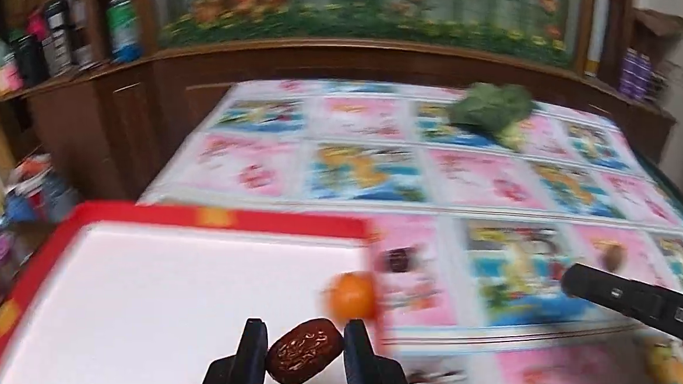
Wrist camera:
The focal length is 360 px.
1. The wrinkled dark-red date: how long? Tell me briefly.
I'd guess 2.6 cm.
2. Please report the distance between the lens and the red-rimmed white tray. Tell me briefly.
I'd say 24.9 cm.
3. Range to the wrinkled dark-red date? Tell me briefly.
It's roughly 11.0 cm from the lens.
